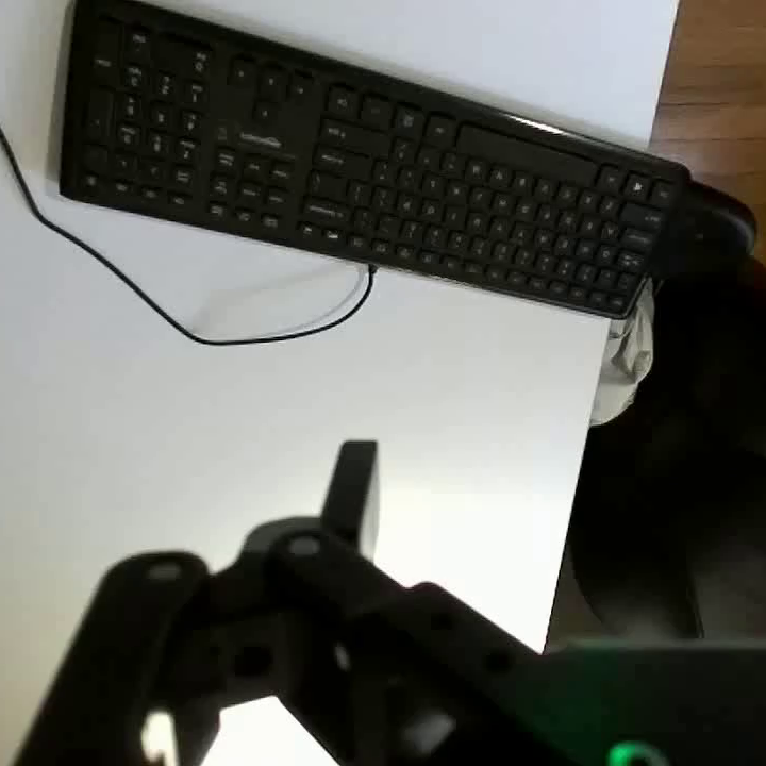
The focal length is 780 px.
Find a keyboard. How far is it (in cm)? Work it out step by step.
Location: (239, 136)
Edges: (66, 92), (663, 226)
Apparent span = √((663 − 66)² + (226 − 92)²) = 612 px
Real span ≈ 44.0 cm
Distance = focal length × real span ÷ apparent span = 780 × 44.0 ÷ 612 = 56.1 cm
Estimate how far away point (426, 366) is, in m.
0.680
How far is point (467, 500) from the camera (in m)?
0.779
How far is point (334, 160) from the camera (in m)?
0.552
